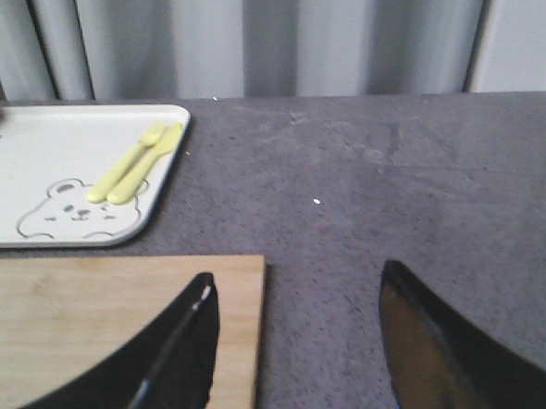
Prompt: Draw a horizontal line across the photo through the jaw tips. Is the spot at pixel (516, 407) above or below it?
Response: Below.

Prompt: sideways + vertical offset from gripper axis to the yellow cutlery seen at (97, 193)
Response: Left by 203 mm, down by 108 mm.

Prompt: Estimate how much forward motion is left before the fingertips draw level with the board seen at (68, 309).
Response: 184 mm.

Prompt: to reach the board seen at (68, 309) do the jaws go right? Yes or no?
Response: No.

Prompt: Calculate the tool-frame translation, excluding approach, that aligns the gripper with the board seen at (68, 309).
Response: Left by 170 mm, down by 140 mm.

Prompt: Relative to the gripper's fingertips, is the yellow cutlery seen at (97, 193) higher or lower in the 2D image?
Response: Higher.

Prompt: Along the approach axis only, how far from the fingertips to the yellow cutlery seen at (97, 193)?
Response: 328 mm.

